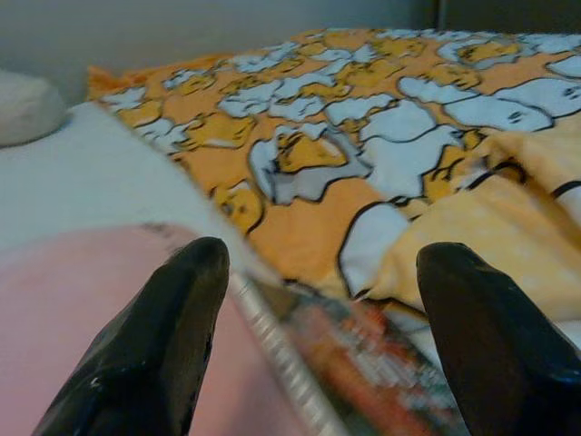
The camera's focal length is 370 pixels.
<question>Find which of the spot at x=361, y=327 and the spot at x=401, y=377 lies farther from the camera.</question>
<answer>Of the two, the spot at x=361, y=327 and the spot at x=401, y=377, the farther is the spot at x=361, y=327.</answer>
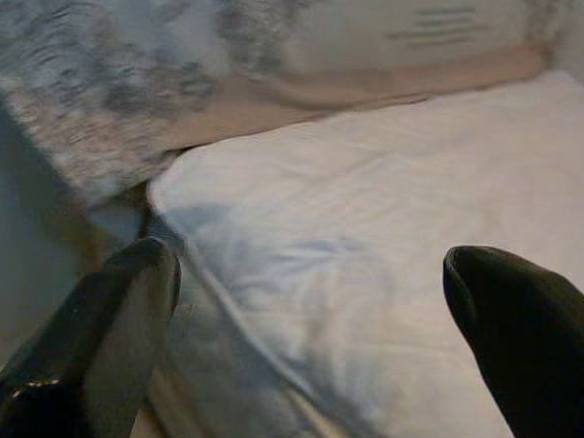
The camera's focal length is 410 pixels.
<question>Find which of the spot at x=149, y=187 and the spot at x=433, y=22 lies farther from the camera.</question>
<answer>Of the two, the spot at x=149, y=187 and the spot at x=433, y=22, the farther is the spot at x=433, y=22.</answer>
